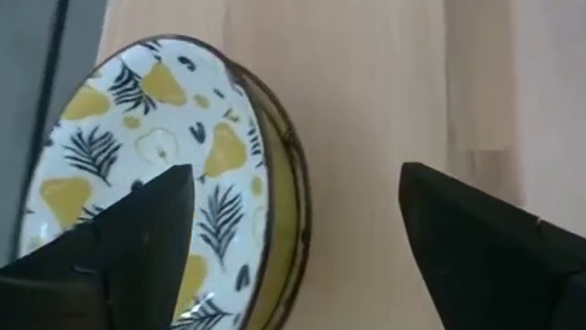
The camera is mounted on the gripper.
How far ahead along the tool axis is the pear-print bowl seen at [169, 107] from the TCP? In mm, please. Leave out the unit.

78

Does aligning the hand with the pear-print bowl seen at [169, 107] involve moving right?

no

